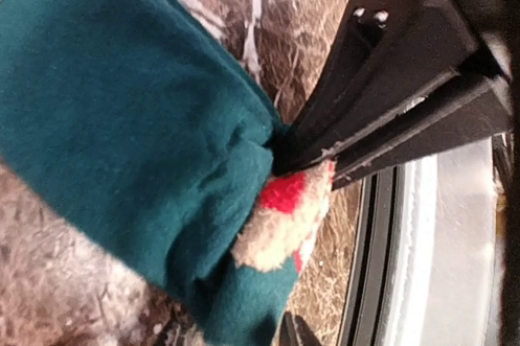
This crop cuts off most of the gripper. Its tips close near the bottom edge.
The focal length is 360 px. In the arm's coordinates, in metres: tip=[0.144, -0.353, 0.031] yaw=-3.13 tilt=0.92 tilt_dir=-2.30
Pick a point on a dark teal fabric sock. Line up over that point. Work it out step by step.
Dark teal fabric sock: pixel (97, 88)
Going straight down, the gripper lands at: (235, 329)
Error right in the image ≈ -0.035 m
Error up in the image ≈ 0.066 m
Image right, in the arm's axes = (cos(yaw), sin(yaw)) = (cos(-3.13), sin(-3.13)) = (-1.000, -0.012)
Image up, in the arm's axes = (-sin(yaw), cos(yaw)) = (0.012, -1.000)
Move = error right × image right + error up × image up = -0.035 × (-1.000, -0.012) + 0.066 × (0.012, -1.000) = (0.036, -0.066) m
Target = tip + move = (0.144, -0.353) + (0.036, -0.066) = (0.180, -0.419) m
Distance to move = √(0.036² + (-0.066)²) = 0.075 m
Lined up before moving (within 0.02 m)? 0.075 ≥ 0.02, so no
